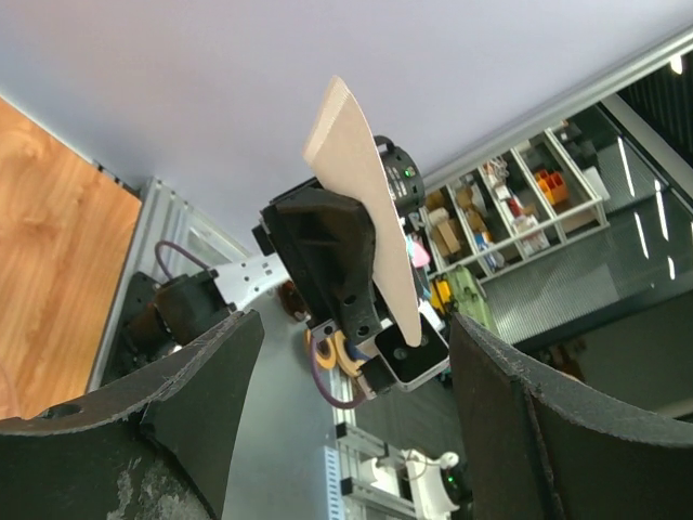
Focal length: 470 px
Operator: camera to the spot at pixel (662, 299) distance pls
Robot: ~391.4 centimeters
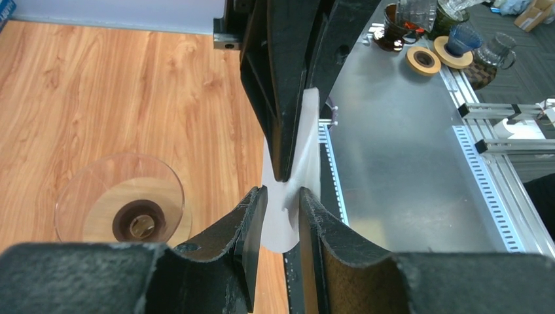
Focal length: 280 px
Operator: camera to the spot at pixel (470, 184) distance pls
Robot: ~63.8 centimeters
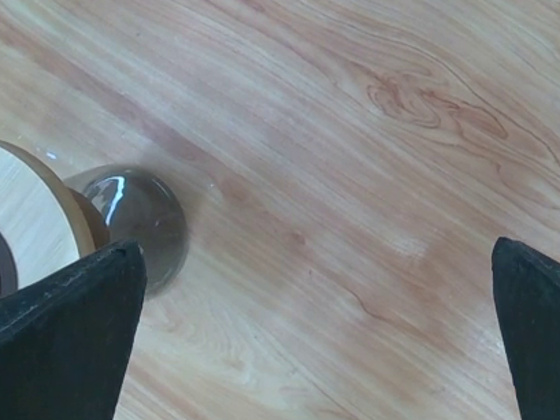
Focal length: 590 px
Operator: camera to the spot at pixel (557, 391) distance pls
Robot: ~10.6 centimeters
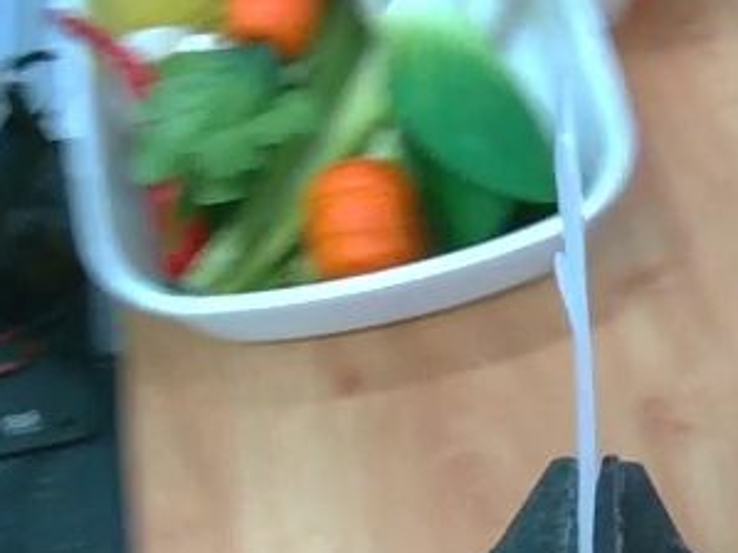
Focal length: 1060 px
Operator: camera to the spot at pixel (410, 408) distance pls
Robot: ~56.3 centimeters
